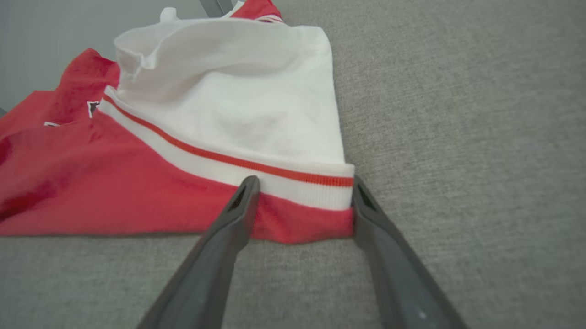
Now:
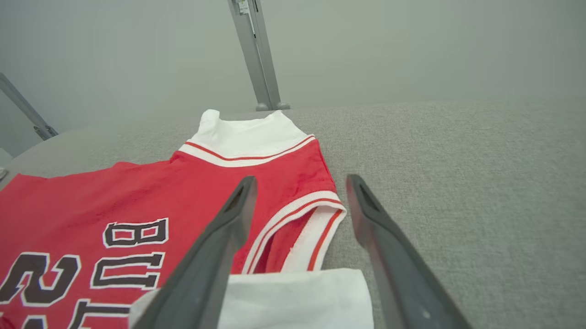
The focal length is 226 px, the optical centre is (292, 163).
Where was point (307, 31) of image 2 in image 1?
out of view
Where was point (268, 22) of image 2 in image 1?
out of view
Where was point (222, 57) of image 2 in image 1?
out of view
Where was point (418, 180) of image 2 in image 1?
[374, 11]
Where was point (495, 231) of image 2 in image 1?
[457, 26]
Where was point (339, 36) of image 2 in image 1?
out of view
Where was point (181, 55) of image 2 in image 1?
out of view
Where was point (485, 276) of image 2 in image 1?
[447, 61]
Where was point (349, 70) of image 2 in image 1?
out of view
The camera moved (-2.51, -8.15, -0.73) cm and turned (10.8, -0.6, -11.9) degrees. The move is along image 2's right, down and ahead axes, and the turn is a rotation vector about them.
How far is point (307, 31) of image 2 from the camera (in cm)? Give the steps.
In image 1: out of view, so can't triangulate
Estimated depth ≈ 53.5 cm
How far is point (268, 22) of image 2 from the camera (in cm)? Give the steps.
In image 1: out of view, so can't triangulate
Estimated depth ≈ 53.7 cm
